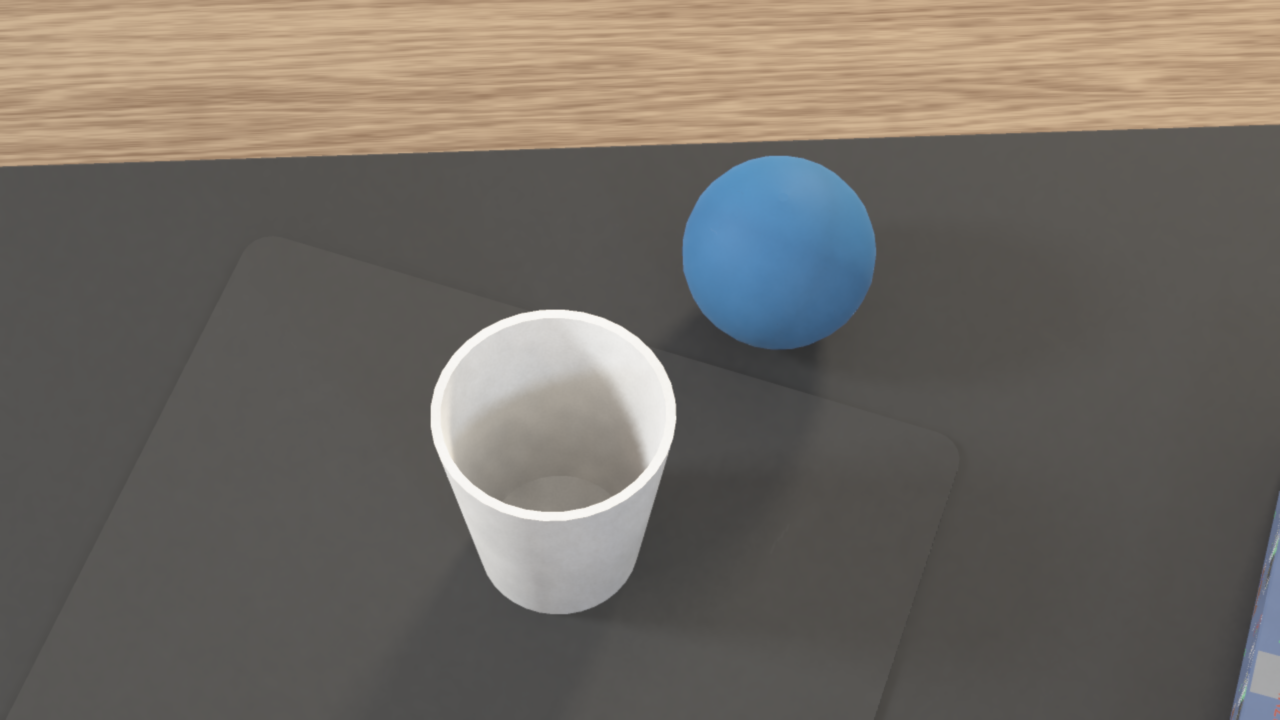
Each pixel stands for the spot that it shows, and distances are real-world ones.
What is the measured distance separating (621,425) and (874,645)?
111 millimetres

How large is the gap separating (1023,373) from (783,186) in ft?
0.373

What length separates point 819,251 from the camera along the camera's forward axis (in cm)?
95.9

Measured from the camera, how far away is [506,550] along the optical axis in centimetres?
90.7

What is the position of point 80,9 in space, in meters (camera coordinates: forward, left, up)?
(2.134, 0.416, 0.261)

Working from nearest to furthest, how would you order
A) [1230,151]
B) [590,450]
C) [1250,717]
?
[1250,717] → [590,450] → [1230,151]

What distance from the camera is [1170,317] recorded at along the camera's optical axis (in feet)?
3.333

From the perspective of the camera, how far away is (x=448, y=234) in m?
1.034

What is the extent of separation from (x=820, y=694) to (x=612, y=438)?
4.26 inches

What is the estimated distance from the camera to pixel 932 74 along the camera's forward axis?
6.903 feet

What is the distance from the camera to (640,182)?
1.046 m

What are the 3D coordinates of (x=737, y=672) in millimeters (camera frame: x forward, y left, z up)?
(941, -32, -102)

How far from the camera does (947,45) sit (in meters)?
2.118

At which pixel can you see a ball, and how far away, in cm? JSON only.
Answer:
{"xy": [779, 252], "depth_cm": 95.6}

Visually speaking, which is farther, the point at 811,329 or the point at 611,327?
the point at 811,329

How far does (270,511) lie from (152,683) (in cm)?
7.3

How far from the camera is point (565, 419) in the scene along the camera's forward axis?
37.43 inches

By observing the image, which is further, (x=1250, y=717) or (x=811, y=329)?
(x=811, y=329)
